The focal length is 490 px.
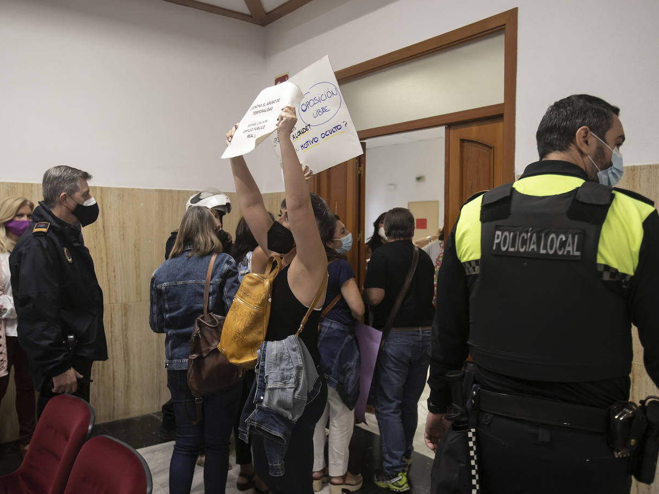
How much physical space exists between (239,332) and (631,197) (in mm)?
1281

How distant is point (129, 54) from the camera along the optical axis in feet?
13.9

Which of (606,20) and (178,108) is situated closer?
(606,20)

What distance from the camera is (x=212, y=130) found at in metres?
4.75

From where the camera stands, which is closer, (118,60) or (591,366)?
(591,366)

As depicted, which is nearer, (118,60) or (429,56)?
(429,56)

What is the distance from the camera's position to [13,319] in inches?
129

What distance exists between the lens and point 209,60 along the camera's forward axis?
15.4 feet

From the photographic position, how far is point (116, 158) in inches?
165

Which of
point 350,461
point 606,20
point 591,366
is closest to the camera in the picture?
point 591,366

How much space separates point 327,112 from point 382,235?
2073 mm

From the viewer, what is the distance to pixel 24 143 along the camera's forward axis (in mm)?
3776

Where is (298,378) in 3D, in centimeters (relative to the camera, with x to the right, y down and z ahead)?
(-11, 45, 169)

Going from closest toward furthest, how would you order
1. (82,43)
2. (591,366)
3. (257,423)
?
(591,366), (257,423), (82,43)

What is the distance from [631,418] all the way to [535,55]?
2270mm

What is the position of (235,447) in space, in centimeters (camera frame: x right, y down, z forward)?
(-61, 130, 319)

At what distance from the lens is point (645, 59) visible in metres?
2.39

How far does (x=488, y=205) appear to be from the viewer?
143 cm

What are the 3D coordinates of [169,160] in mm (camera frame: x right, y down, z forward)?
(-1465, -790, 4501)

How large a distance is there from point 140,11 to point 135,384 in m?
3.26

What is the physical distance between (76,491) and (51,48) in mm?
3646

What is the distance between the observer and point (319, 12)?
4.33m

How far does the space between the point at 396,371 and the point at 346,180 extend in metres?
1.84
